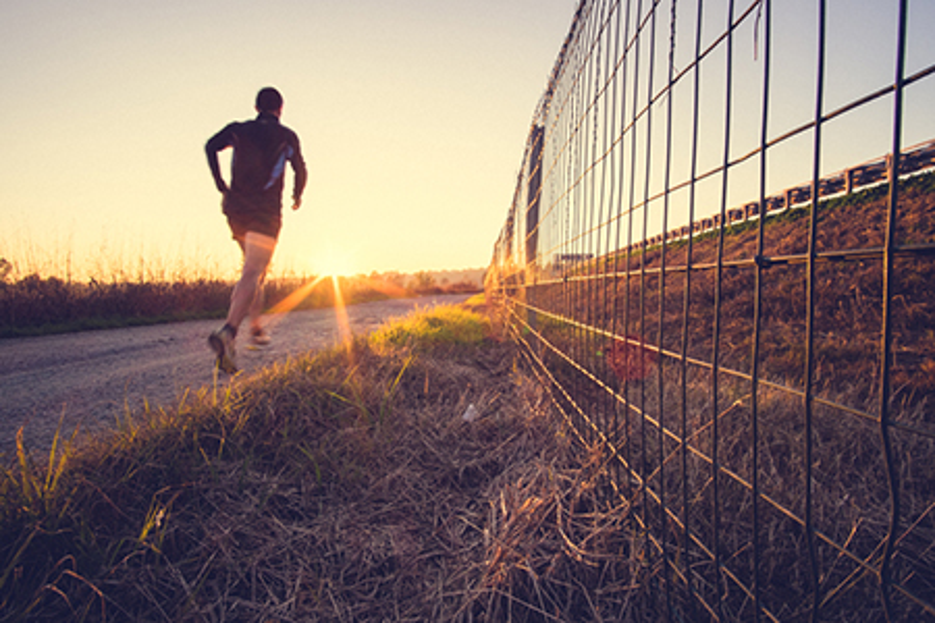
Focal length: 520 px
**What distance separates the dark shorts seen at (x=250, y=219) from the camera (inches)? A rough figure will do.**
Relative to the camera, the dark shorts seen at (x=250, y=219) sits at a depth of 122 inches.

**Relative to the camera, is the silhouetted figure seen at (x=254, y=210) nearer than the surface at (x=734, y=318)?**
No

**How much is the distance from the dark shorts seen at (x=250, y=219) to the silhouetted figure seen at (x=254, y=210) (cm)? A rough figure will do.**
The dark shorts seen at (x=250, y=219) and the silhouetted figure seen at (x=254, y=210) are 6 centimetres apart.

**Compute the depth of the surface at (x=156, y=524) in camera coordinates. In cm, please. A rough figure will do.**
The z-distance from the camera to the surface at (x=156, y=524) is 151 centimetres.

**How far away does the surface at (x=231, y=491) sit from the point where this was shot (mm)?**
The surface at (x=231, y=491) has a depth from the camera of 1714 millimetres.

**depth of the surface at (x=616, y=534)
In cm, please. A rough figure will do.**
The surface at (x=616, y=534) appears at a camera distance of 156 centimetres.

